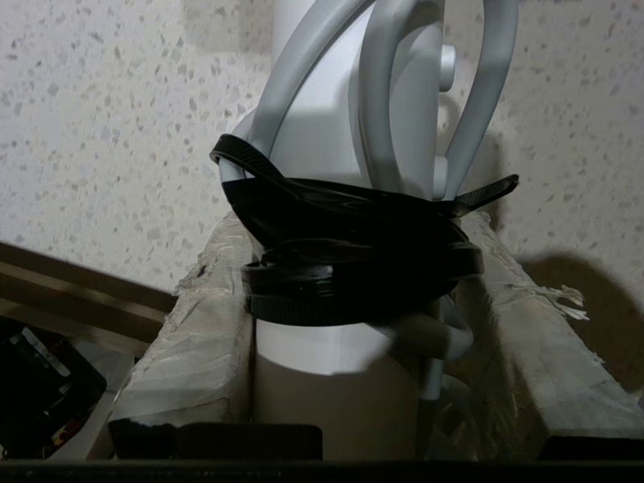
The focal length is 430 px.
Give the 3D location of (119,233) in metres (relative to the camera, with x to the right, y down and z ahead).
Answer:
(-0.090, -0.004, 0.187)

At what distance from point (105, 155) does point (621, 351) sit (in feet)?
0.781

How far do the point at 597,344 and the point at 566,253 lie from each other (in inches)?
1.68

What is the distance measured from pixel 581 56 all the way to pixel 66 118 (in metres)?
0.214

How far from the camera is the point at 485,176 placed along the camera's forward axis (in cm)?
17.6

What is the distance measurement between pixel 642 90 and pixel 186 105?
18.4 cm

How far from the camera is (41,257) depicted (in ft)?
0.627

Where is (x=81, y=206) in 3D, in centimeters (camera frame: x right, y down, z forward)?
(-10.6, -1.5, 18.7)

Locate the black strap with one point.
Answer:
[349,268]

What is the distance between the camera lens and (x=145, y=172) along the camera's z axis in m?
0.183

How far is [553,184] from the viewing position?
0.175 m

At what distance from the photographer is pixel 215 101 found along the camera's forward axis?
17.8cm

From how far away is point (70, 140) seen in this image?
0.599 ft

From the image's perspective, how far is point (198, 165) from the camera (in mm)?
181

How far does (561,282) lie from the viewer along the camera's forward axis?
0.594 ft
